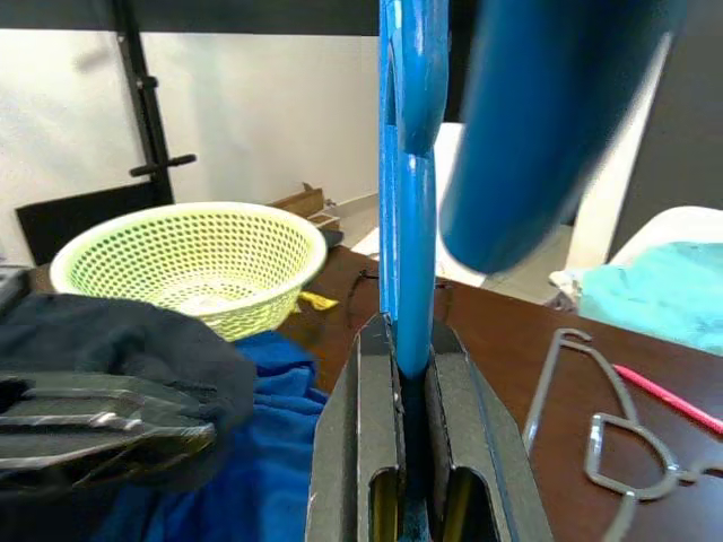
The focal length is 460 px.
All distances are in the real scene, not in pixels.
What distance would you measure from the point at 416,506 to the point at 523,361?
417 mm

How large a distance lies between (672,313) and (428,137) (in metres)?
0.718

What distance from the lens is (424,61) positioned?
68 mm

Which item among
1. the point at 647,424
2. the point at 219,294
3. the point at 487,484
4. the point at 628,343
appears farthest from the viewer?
the point at 219,294

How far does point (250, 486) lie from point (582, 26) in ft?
0.914

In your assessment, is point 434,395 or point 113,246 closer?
point 434,395

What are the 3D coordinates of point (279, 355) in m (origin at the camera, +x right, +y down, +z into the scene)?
(-0.078, 0.087, 0.438)

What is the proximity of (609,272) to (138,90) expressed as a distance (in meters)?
1.180

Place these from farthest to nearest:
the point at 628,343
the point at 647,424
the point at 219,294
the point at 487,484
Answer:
the point at 219,294, the point at 628,343, the point at 647,424, the point at 487,484

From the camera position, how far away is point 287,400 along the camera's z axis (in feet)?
1.190

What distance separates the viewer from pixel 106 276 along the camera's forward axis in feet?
1.830

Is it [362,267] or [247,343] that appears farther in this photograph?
[362,267]

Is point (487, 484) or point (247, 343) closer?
point (487, 484)

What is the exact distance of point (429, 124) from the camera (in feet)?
0.234

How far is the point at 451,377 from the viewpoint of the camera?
0.255 feet

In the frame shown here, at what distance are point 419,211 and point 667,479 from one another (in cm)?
38.1

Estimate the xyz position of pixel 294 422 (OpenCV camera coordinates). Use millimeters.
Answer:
(-46, 111, 316)

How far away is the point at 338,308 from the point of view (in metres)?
0.565

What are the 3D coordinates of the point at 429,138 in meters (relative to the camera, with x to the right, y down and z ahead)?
(0.011, -0.021, 0.072)

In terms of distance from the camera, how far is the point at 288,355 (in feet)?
1.444

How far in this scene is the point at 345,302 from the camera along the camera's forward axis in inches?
22.85

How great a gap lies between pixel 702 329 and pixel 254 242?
0.637 m

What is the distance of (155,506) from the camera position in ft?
0.837
